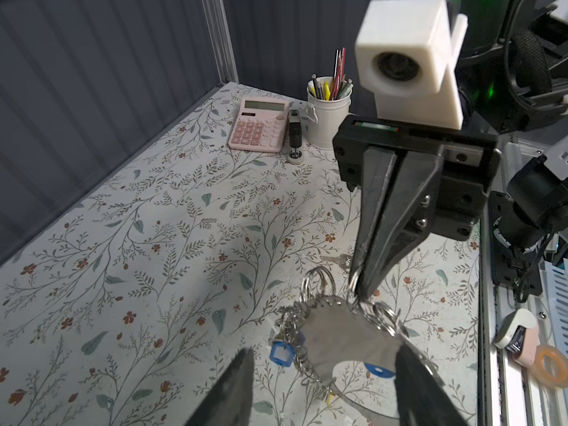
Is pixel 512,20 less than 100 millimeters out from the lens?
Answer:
No
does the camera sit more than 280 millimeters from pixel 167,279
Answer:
Yes
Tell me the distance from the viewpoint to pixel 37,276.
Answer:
478 millimeters
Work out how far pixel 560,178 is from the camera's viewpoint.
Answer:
313 millimeters
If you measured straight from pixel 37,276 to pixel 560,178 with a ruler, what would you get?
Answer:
769 millimeters
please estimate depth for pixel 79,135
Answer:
563 millimeters
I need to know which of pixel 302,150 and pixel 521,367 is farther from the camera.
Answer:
Pixel 302,150
